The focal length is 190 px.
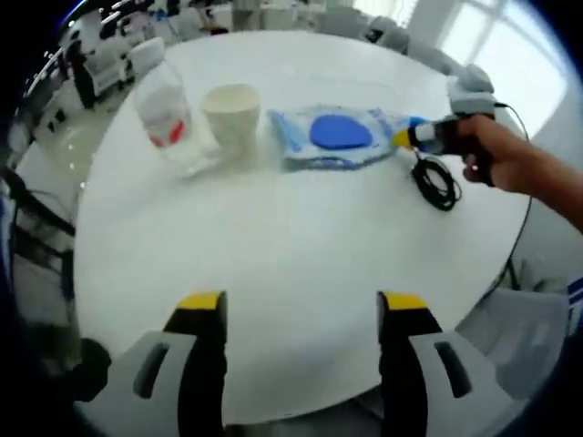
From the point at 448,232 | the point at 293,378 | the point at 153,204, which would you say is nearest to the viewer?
the point at 293,378

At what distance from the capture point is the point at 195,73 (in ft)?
1.126

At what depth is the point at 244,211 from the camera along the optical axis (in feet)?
0.695

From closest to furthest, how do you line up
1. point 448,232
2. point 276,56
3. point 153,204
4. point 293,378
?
point 293,378, point 153,204, point 448,232, point 276,56

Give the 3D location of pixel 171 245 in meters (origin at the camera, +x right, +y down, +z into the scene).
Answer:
(-0.142, 0.035, 0.182)

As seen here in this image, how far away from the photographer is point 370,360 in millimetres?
158

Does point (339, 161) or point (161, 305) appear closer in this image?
point (161, 305)

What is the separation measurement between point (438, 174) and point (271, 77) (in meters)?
0.403

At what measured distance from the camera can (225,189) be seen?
0.220 meters

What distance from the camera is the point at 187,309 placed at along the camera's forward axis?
80 mm

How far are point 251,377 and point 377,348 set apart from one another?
138 millimetres

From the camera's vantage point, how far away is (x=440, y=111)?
45.7cm

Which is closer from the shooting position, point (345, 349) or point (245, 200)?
point (345, 349)

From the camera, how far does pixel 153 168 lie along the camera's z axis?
21.7cm

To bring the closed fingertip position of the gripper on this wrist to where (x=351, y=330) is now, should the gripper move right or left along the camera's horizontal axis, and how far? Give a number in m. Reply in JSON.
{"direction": "right", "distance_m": 0.058}

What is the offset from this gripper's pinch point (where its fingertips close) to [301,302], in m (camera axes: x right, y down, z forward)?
(0.005, 0.038, 0.056)

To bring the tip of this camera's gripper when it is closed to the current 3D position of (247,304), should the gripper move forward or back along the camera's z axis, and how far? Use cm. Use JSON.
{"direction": "forward", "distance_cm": 4.7}

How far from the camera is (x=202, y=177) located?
0.222 m

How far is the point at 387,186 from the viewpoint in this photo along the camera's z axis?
0.260m

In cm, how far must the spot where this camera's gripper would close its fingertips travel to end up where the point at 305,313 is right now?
7.1

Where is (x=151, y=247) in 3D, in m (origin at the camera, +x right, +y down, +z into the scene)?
(-0.171, 0.038, 0.175)

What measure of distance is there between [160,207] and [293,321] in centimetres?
20.4

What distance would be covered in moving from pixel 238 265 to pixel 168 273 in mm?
82

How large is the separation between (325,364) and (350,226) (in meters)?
0.160

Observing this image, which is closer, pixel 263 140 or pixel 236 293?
pixel 236 293

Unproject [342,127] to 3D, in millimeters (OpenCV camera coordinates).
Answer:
(71, -139, 281)

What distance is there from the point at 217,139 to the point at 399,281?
0.915 ft
